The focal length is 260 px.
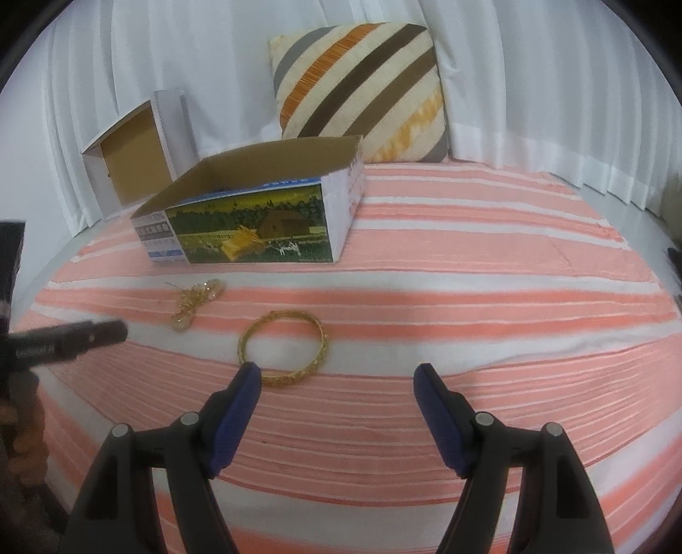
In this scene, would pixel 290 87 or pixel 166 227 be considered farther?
pixel 290 87

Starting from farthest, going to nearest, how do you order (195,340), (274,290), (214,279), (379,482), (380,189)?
(380,189)
(214,279)
(274,290)
(195,340)
(379,482)

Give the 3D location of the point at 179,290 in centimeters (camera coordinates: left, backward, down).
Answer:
(16.9, -24.5, -0.3)

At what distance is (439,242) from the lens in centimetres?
25.8

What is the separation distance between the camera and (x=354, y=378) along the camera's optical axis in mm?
155

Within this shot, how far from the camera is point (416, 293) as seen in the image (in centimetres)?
20.4

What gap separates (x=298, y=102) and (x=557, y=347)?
1.976ft

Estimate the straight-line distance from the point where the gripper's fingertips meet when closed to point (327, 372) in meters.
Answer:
0.034

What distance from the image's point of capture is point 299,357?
170 mm

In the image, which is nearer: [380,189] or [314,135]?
[380,189]

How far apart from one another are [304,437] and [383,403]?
0.048m

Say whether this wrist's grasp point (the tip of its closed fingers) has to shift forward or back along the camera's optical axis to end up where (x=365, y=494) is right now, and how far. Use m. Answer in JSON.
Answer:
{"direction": "back", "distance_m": 0.029}

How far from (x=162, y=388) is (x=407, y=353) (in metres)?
0.181

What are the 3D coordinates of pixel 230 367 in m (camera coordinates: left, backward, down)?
(0.075, -0.168, 0.052)

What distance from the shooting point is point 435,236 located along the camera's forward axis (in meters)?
0.268

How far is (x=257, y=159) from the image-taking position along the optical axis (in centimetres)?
36.7

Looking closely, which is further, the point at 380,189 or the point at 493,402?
the point at 380,189

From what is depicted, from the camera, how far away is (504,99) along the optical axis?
356 mm

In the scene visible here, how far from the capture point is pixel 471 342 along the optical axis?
0.531 ft

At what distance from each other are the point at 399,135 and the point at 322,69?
0.737 feet

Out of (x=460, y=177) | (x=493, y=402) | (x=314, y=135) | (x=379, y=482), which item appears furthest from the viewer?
(x=314, y=135)

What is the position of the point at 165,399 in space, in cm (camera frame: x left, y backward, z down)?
(12.4, -14.8, 7.7)

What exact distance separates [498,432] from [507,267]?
20.4 cm

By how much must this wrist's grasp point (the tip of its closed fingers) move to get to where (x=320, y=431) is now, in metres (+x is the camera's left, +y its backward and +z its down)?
(0.010, -0.001, 0.040)

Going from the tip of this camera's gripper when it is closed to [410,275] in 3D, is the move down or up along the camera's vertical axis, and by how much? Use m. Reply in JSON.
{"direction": "up", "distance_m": 0.052}

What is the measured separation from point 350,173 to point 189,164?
593 mm

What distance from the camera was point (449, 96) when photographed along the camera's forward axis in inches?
16.30
